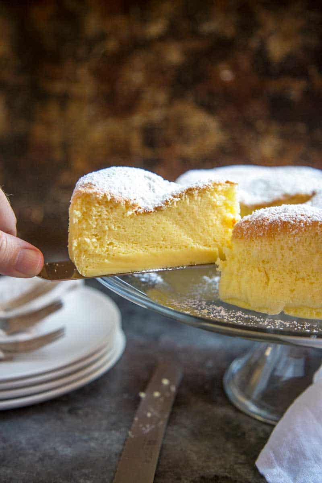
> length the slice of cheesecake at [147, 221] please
0.101 meters
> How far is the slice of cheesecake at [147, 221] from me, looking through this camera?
0.415 meters
